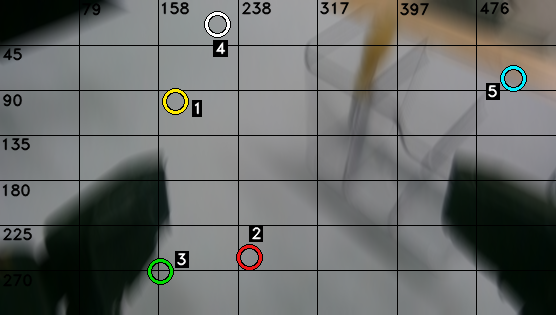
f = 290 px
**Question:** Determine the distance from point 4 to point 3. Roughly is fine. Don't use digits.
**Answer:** Three hundred eleven millimetres.

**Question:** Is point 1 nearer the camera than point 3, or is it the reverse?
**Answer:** Point 3.

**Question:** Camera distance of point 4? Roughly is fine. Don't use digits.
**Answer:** Three hundred seventy-six millimetres.

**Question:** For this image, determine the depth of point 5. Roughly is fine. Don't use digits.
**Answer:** Three hundred four millimetres.

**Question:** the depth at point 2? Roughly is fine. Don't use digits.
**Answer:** One hundred ninety-nine millimetres.

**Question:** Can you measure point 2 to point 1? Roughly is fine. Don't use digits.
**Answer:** One hundred eighty-four millimetres.

